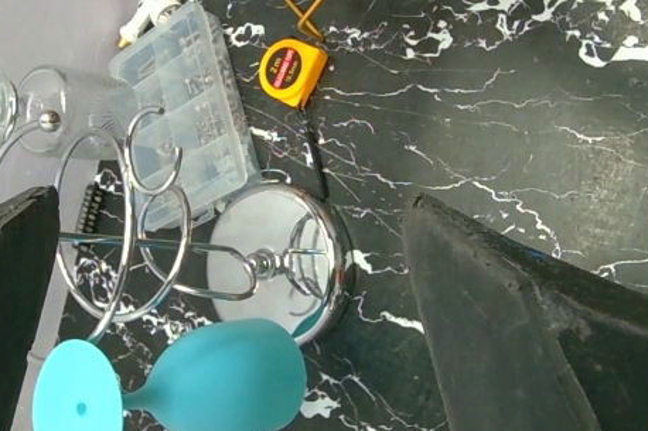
Operator: Can you confirm the yellow tape measure near (292, 64) lies to the right of the end effector?
Robot: Yes
Operator: I need the approach-axis distance from the fingertips to the yellow tape measure near (292, 64).
Robot: 32.1 cm
